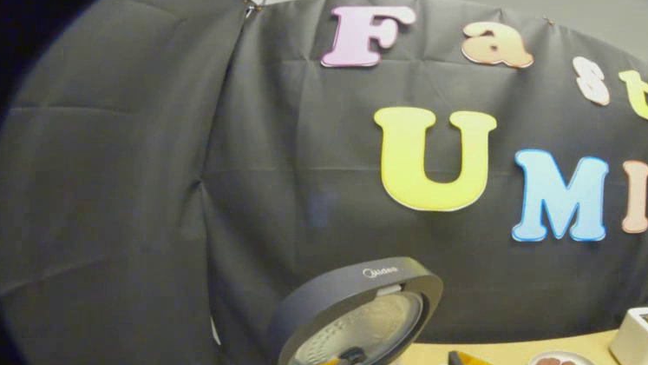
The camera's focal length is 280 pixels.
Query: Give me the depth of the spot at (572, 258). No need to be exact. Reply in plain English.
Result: 23 inches from the camera.
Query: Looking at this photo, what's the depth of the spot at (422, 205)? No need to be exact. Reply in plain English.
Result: 29 inches from the camera.
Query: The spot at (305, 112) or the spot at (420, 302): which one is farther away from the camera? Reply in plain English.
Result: That would be the spot at (305, 112).
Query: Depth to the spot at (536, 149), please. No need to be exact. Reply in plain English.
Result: I'd say 26 inches.
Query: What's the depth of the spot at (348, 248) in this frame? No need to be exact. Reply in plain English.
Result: Estimated at 31 inches.
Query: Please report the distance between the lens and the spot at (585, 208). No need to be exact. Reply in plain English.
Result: Close to 23 inches.
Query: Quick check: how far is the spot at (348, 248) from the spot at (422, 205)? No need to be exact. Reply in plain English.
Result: That's roughly 10 inches.
